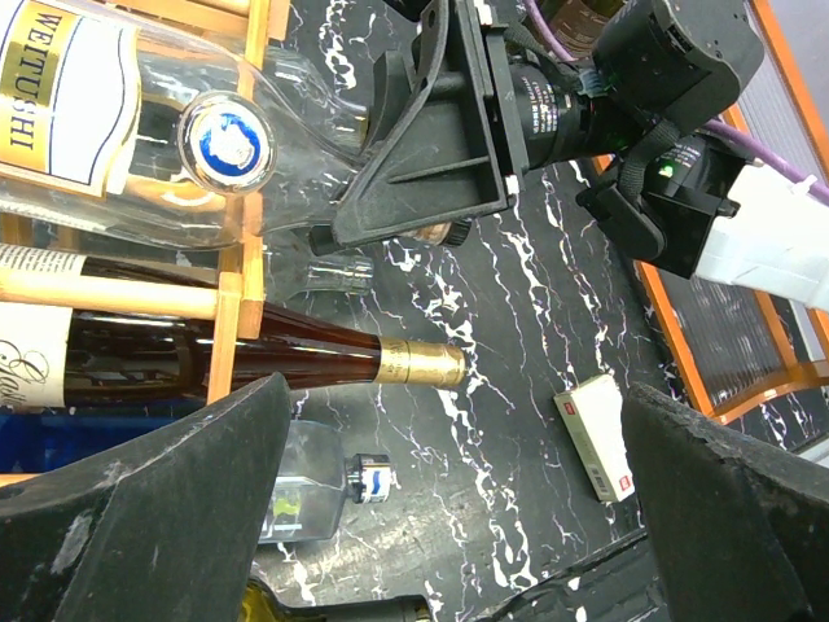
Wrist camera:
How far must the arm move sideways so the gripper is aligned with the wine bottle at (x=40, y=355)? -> Left 18.0 centimetres.
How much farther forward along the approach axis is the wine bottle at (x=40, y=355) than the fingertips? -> 5.9 centimetres.
